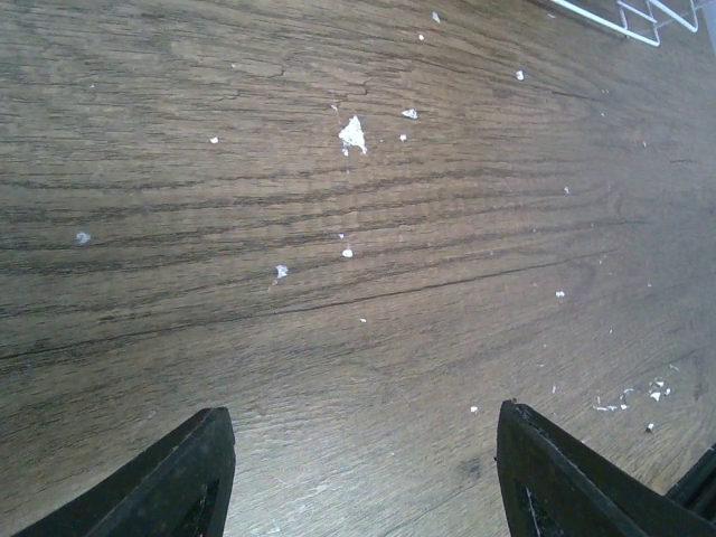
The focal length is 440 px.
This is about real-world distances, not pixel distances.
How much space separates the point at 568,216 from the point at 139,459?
0.30 meters

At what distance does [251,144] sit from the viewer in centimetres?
17.8

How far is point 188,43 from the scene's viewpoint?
0.560ft

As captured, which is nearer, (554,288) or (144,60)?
(144,60)

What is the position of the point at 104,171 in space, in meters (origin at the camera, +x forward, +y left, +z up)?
(0.146, 0.087, 0.034)

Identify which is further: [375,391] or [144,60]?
[375,391]

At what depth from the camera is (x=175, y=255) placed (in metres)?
0.15

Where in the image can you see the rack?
(627, 25)

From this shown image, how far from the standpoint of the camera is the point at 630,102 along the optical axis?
15.58 inches

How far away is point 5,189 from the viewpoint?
0.427 ft

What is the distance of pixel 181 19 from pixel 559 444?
192 millimetres

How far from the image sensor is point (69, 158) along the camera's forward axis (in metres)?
0.14

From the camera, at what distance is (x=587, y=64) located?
36.2 centimetres

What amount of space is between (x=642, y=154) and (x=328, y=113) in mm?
328

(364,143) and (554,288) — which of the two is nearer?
(364,143)

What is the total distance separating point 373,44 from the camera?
22.7cm

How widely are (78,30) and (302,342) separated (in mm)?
136

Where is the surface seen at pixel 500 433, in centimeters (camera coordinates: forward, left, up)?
(9.2, -2.9, -3.4)
